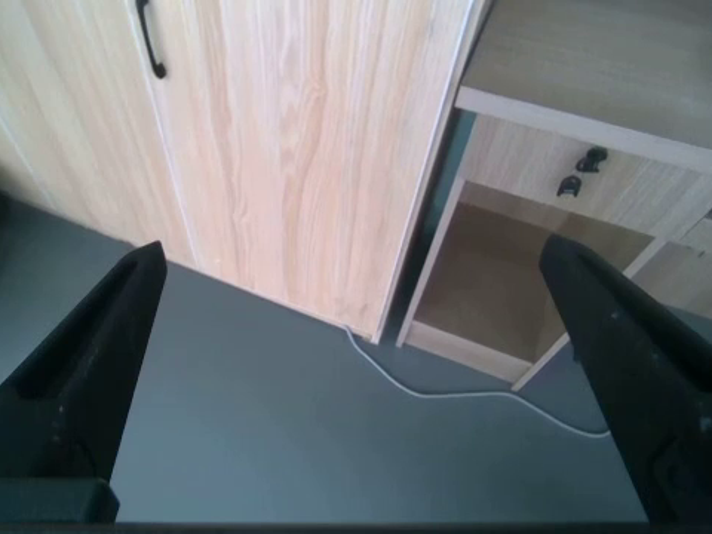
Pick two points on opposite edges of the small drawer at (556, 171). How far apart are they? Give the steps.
Physical span ≈ 28.8 cm
Edges: (468, 147), (707, 212)
Span in pixels = √((707 − 468)² + (212 − 147)²) = 248 px
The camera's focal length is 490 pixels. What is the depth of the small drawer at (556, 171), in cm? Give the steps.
Depth = focal length × physical span ÷ span in pixels = 490 × 28.8 ÷ 248 = 56.9 cm
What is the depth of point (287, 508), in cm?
93.8
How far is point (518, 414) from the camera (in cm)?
105.3
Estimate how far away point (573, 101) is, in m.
0.546
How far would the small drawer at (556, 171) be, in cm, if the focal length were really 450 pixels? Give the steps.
Depth = focal length × physical span ÷ span in pixels = 450 × 28.8 ÷ 248 = 52.3 cm
